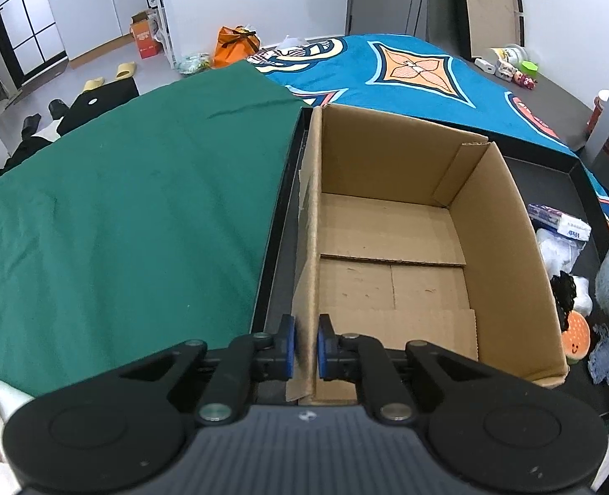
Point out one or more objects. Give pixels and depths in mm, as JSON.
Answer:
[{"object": "black tray", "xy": [279, 237], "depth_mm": 250}, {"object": "green cloth", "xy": [136, 203], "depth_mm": 297}]

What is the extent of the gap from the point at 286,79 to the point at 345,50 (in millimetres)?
152

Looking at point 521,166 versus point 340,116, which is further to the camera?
point 521,166

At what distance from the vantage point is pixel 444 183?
235mm

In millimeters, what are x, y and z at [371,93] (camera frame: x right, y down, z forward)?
(95, -220, 396)

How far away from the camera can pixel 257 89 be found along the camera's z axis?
40.2 cm

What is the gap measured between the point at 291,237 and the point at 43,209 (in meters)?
0.34

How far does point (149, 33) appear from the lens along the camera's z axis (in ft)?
4.26

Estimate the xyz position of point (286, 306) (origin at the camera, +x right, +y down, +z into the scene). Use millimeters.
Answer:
(-13, 42, 221)

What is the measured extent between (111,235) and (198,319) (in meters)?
0.14

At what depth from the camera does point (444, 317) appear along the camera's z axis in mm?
202

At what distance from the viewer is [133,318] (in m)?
0.23

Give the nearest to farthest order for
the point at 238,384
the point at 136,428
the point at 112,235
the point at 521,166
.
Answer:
1. the point at 136,428
2. the point at 238,384
3. the point at 112,235
4. the point at 521,166

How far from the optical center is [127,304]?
237 millimetres

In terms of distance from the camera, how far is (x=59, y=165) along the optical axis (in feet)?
1.12

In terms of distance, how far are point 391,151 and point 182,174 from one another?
0.22m

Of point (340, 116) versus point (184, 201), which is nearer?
point (340, 116)

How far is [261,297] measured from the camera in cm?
21.5
